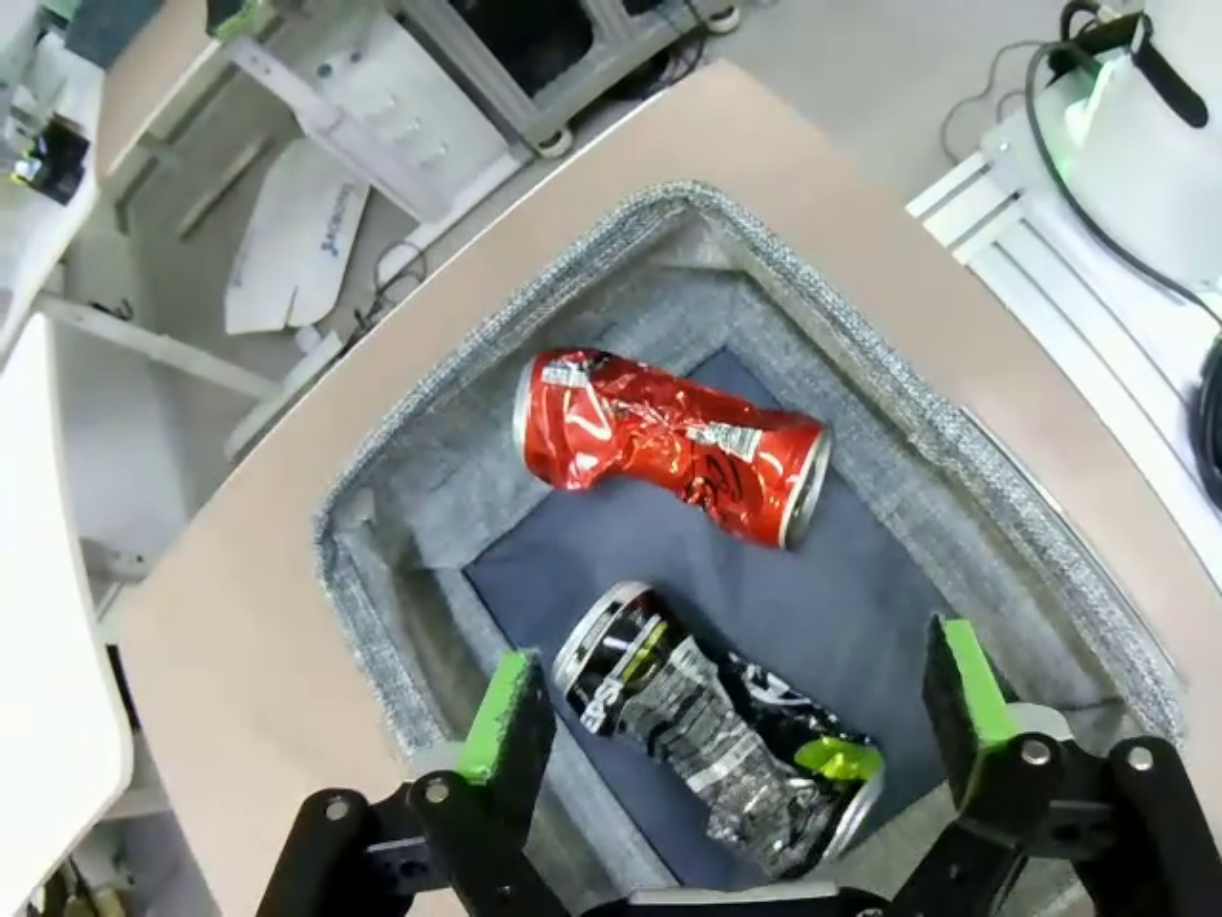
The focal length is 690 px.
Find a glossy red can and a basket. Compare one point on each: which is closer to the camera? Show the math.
Glossy red can: pixel (673, 442), depth ≈ 26.0 cm
Basket: pixel (1129, 658), depth ≈ 15.9 cm
Comparison: 15.9 < 26.0
Closer: basket
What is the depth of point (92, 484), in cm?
139.7
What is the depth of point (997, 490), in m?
0.184
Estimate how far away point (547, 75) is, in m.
1.257
